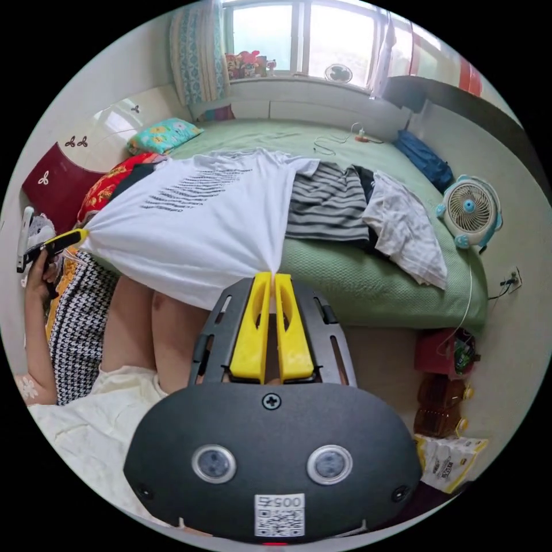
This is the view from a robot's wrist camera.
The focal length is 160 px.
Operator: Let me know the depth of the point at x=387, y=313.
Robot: 31.9 cm
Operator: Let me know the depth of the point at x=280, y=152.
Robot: 53.6 cm
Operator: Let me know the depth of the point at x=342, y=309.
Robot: 33.0 cm
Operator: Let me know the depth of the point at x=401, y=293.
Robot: 30.8 cm
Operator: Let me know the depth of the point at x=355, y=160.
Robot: 57.7 cm
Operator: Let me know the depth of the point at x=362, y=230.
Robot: 31.3 cm
